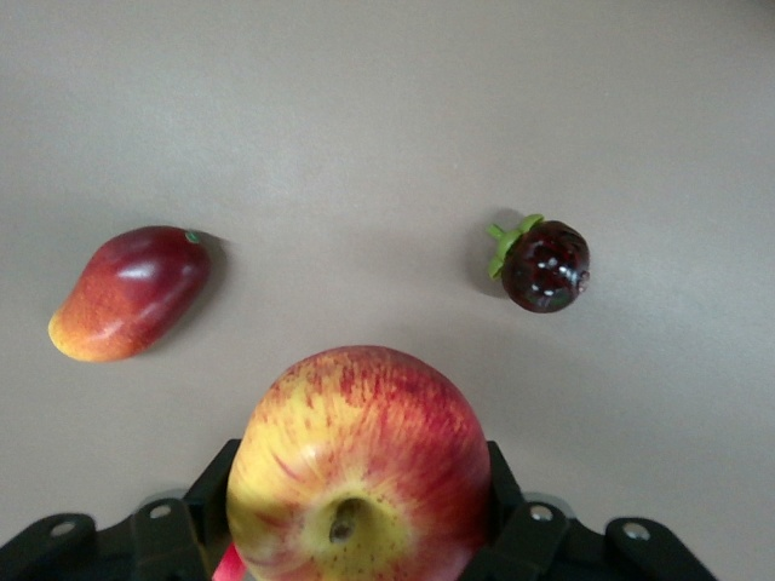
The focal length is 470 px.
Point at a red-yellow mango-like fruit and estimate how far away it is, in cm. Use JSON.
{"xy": [127, 294], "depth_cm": 29.3}
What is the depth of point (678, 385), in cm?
36.2
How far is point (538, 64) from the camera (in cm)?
32.5
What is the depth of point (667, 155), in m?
0.335
